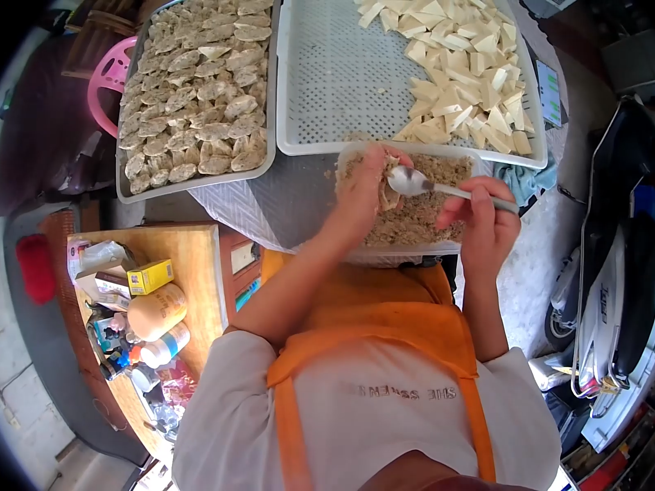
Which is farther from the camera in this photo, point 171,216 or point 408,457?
point 171,216

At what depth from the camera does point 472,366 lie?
206 millimetres

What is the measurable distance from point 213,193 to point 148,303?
296mm

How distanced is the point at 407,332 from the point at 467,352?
7.5cm

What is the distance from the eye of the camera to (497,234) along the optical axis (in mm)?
208

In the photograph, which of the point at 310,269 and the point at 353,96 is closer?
the point at 310,269

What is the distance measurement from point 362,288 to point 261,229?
18.7 cm

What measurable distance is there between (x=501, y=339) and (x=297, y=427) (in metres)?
0.311

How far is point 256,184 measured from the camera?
15.31 inches

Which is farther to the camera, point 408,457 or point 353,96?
point 353,96

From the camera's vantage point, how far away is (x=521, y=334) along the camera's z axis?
3.653 feet

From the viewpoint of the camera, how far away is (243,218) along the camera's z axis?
0.398 m

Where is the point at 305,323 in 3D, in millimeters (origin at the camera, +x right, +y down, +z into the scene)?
(-29, 99, 312)

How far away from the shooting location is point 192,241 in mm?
559

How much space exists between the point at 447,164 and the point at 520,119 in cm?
19.1

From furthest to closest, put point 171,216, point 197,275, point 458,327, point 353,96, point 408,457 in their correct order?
point 171,216, point 197,275, point 353,96, point 458,327, point 408,457

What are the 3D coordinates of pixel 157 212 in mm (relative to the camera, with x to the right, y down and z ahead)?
(-926, -190, 1136)

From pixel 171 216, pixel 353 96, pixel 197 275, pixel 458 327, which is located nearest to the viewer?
pixel 458 327

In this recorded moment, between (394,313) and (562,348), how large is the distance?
1291mm

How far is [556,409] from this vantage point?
2.344ft

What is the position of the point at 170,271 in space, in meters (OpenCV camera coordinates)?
(-0.412, 0.062, 0.564)

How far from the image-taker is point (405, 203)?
1.168 ft

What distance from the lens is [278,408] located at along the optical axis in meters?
0.174
